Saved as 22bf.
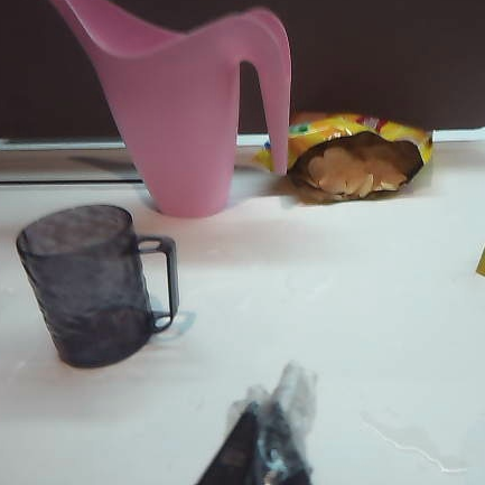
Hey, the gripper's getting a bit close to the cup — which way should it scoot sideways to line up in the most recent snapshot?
left

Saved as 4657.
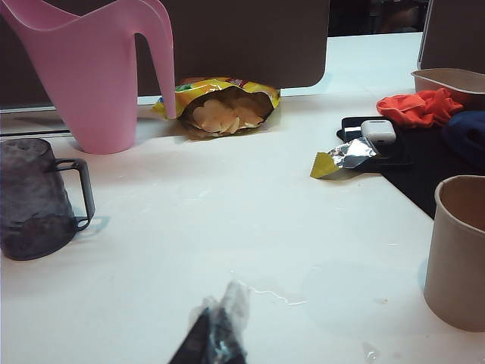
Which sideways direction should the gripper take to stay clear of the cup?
left

